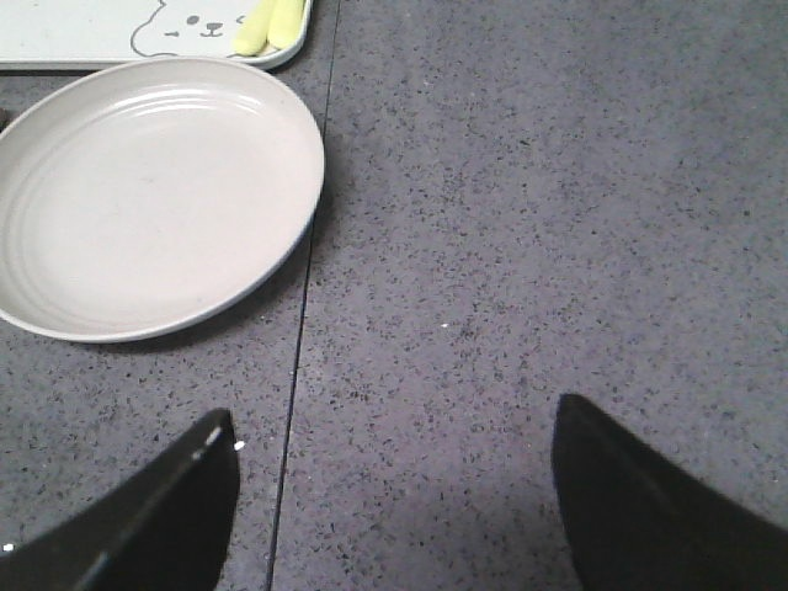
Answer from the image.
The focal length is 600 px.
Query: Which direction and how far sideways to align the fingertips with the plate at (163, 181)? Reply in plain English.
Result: The left/right gap between the gripper fingers and the plate at (163, 181) measures 13.7 centimeters to the left.
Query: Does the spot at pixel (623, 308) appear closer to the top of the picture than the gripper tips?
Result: Yes.
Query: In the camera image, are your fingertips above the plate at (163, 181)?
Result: No.
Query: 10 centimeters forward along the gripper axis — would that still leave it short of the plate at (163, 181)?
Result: Yes.
